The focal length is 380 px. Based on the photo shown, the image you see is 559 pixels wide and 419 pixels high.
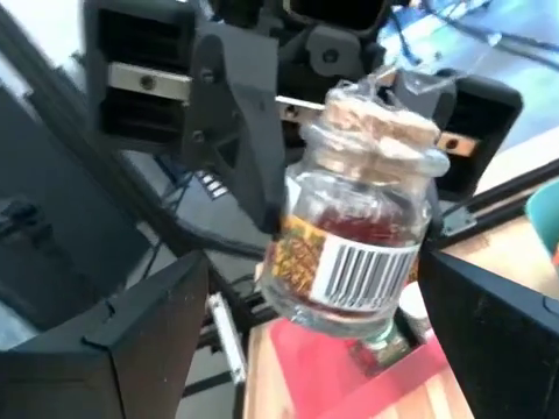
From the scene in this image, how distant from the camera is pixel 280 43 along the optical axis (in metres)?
0.166

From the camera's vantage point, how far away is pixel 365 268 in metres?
0.091

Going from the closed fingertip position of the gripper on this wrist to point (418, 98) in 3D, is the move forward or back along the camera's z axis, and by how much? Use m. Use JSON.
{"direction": "forward", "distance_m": 0.038}

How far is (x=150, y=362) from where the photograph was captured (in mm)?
71

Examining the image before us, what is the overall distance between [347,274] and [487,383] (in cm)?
3.7

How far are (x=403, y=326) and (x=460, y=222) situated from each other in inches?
9.70

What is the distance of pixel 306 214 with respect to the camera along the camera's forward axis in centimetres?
9.3

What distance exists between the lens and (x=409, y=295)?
17.94 inches

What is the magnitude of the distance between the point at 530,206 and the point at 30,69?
651 millimetres

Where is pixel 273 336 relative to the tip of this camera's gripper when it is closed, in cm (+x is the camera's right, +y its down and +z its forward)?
(-2.2, 18.4, 49.4)

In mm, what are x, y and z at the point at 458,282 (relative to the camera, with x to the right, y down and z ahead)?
(41, 17, 87)

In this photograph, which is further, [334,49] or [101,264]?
[101,264]

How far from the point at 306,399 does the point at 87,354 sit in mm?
529

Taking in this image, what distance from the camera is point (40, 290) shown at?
2661 millimetres

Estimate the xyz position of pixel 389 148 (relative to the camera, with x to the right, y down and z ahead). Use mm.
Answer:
(24, -14, 84)

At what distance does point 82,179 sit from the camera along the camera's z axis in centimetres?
310.7

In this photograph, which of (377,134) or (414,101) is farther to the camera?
(414,101)

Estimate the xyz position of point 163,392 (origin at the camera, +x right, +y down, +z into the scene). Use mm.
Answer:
(-24, 37, 78)

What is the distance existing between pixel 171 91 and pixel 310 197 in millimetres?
94

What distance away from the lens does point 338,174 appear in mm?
90

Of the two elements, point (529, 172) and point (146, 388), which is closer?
point (146, 388)

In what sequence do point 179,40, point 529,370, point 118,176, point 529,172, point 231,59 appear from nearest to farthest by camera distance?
point 529,370, point 231,59, point 179,40, point 118,176, point 529,172

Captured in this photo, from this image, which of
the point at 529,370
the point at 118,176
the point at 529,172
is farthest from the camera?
the point at 529,172

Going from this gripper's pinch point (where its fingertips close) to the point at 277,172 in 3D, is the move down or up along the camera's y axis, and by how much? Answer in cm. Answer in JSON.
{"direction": "up", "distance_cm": 2.8}

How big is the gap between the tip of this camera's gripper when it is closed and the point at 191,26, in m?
0.108

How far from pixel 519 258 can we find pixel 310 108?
0.520m

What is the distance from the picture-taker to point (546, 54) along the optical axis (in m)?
2.664
